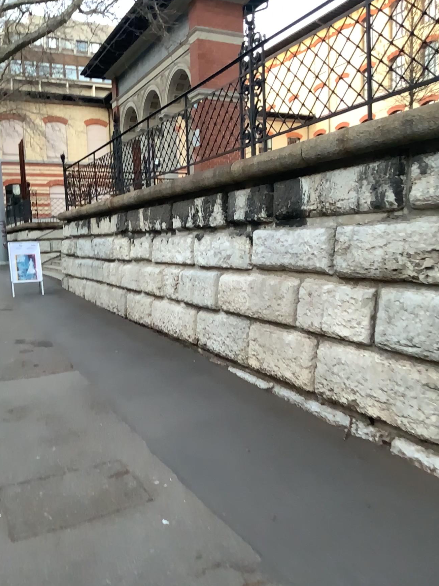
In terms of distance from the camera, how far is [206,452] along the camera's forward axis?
3459mm

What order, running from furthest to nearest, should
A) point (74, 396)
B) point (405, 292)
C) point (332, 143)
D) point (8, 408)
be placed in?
point (74, 396), point (8, 408), point (332, 143), point (405, 292)

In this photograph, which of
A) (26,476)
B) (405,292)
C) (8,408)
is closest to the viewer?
(26,476)

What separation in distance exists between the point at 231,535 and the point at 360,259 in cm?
203

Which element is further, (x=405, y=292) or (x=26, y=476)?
(x=405, y=292)

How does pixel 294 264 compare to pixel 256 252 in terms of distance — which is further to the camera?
pixel 256 252

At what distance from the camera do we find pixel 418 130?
10.3 feet

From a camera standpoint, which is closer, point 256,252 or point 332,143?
point 332,143

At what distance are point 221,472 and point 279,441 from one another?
22.3 inches

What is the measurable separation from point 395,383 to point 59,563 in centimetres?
219

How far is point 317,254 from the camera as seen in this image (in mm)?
4122

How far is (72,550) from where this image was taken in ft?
7.81

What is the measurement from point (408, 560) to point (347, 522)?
35 centimetres

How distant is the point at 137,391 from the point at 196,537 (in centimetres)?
226

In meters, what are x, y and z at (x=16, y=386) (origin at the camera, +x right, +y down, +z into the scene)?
(-1.80, 0.83, 4.76)

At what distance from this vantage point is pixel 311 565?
2.26 metres

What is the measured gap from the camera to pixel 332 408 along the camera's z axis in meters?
3.94

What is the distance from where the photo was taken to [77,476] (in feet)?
10.2

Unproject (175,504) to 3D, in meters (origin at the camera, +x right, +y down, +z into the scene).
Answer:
(-0.23, 1.10, 2.80)

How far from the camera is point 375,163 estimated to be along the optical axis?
3563 mm

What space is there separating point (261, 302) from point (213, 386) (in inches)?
34.1

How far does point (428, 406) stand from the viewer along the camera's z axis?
3.18 meters

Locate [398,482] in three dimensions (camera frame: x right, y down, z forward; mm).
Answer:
(992, 1051, 3004)
